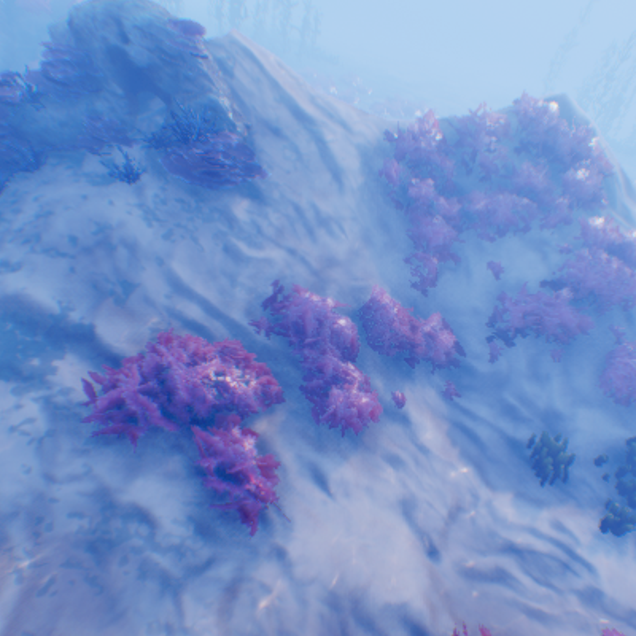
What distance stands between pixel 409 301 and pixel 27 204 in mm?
7362

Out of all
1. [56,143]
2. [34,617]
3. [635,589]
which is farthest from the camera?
[56,143]

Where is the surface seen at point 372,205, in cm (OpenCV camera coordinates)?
(133, -257, 1185)

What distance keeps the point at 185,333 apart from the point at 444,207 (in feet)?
22.8

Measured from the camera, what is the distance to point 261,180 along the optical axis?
35.3 ft

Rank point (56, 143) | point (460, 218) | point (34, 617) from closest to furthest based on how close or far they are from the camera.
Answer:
point (34, 617) < point (56, 143) < point (460, 218)

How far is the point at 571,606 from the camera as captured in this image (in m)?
7.26

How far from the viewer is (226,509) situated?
23.3 feet

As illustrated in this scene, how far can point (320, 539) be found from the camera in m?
7.16

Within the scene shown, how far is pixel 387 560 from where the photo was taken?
7322mm

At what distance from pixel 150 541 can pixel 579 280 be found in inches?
407

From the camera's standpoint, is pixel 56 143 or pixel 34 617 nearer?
pixel 34 617

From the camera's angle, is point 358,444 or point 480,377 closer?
point 358,444

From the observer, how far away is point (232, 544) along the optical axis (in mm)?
6833

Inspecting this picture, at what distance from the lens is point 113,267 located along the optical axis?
895 centimetres

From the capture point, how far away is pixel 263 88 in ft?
38.6

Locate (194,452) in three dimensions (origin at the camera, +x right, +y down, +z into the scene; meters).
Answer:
(-1.68, 1.90, 7.35)

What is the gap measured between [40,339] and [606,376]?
10.8 metres

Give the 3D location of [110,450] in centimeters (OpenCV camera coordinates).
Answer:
(-271, 180, 718)

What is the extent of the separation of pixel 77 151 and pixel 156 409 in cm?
591

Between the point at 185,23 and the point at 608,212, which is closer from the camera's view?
the point at 185,23

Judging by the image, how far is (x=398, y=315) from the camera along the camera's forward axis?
10258mm

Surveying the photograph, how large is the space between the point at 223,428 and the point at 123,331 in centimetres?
241
